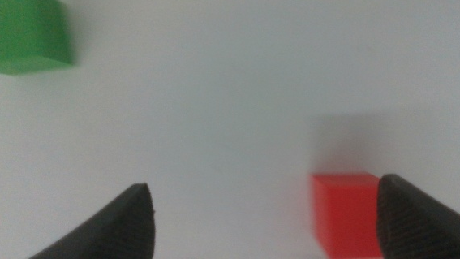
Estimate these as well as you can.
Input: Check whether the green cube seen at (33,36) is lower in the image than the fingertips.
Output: No.
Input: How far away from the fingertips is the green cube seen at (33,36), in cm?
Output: Approx. 22.0 centimeters.
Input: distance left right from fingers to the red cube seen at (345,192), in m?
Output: 0.051 meters right.
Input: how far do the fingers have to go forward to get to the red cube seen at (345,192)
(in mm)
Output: Approx. 98 millimeters.
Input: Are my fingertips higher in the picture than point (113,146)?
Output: No.
